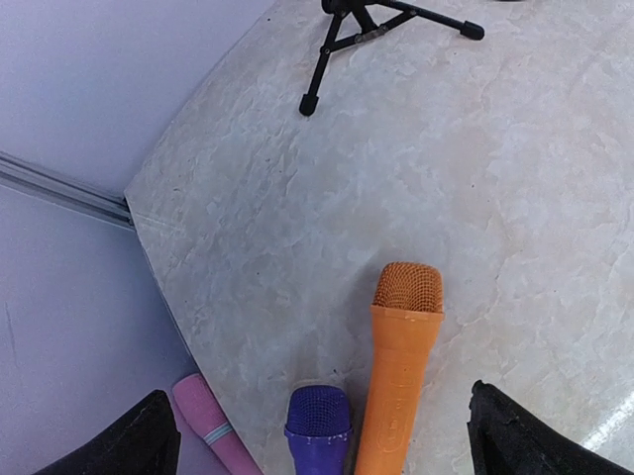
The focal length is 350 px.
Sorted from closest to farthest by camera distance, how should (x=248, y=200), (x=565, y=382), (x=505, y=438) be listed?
(x=505, y=438), (x=565, y=382), (x=248, y=200)

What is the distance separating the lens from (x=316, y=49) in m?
0.358

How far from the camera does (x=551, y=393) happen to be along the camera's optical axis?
179 millimetres

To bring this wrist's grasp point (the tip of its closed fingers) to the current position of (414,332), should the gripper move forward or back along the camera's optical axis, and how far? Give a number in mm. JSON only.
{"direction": "forward", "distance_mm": 103}

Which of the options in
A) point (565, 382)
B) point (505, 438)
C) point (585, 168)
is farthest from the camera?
point (585, 168)

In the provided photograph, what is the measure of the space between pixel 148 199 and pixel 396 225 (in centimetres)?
34.8

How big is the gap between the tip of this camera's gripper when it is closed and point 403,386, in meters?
0.123

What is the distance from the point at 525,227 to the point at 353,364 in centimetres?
16.2

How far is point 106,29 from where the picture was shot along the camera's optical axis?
1.053ft

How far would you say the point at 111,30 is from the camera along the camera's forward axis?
32.6 centimetres

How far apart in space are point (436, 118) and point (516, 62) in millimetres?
93

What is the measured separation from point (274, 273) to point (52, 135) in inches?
14.41

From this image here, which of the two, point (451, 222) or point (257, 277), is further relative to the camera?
point (257, 277)

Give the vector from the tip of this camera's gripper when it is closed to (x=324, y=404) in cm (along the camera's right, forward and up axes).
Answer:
(0.3, 12.7, -6.3)

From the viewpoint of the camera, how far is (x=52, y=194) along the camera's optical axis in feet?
1.274

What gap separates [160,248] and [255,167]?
0.528 feet

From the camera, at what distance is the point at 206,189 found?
0.383 meters

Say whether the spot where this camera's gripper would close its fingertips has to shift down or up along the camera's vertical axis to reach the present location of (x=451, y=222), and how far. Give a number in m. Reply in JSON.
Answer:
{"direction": "up", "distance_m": 0.062}

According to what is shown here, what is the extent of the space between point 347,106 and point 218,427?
330 millimetres

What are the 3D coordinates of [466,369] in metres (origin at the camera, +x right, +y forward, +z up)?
(0.101, 0.213, -0.090)

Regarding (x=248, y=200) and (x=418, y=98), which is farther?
(x=248, y=200)

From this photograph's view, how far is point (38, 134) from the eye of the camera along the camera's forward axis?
34.8 cm

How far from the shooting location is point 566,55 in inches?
8.64

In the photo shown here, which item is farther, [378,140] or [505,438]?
[378,140]

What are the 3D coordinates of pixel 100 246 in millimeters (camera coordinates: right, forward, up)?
(-300, 420, -12)

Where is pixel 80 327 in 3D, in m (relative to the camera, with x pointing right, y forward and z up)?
(-0.244, 0.295, -0.091)

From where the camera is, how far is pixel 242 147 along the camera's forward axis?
0.371m
